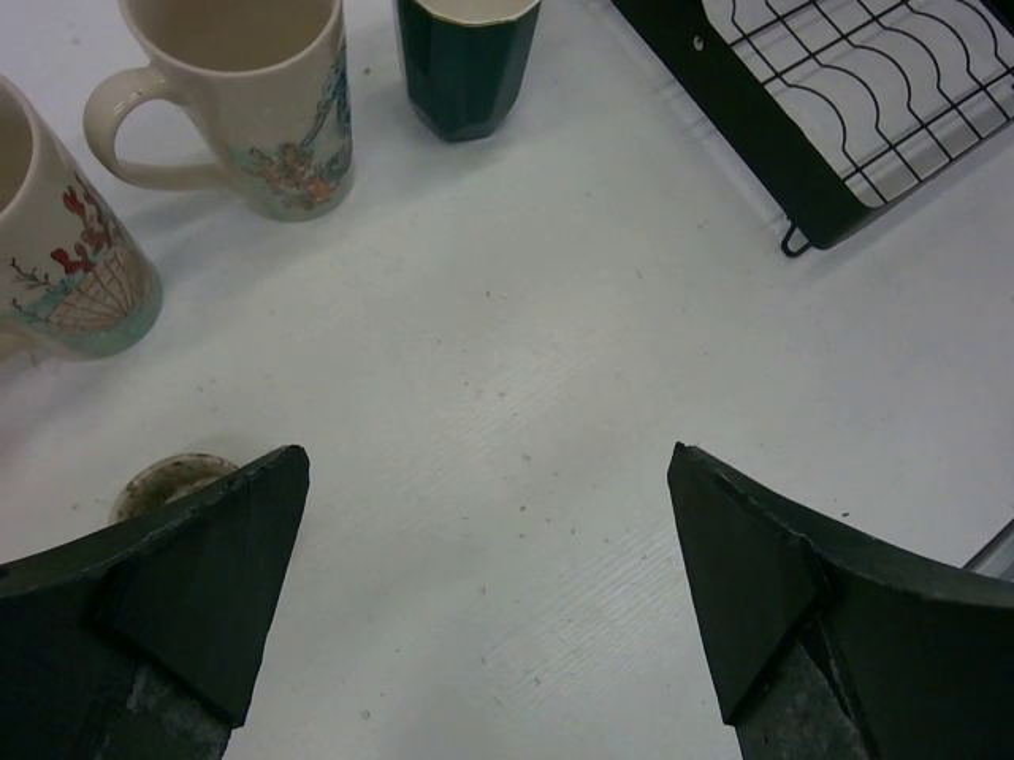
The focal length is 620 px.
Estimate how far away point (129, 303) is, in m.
0.322
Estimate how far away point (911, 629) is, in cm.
6.4
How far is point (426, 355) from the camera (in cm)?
37.2
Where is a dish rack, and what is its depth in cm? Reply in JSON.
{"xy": [846, 102], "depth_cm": 44.1}
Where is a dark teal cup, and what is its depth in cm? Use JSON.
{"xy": [466, 48], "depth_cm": 32.2}
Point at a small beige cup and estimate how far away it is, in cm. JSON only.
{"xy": [293, 154], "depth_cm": 31.3}
